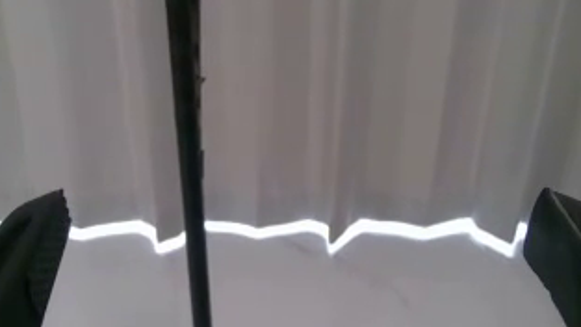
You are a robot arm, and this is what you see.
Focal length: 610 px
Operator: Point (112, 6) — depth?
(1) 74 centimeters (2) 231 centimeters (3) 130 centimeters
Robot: 3
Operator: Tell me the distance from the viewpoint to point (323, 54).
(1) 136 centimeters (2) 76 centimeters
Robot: 1
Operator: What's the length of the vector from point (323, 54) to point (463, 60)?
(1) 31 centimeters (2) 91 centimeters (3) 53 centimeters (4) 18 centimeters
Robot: 1
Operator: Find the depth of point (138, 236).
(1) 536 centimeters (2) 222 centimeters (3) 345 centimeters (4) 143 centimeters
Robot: 4
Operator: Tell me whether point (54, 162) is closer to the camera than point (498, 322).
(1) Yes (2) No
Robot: 2
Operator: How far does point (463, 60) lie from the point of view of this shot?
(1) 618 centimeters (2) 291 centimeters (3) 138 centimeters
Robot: 3
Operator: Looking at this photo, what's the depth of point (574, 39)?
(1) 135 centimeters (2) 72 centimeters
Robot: 1
